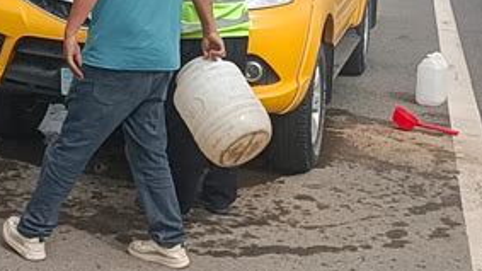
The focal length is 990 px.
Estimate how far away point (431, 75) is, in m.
7.133
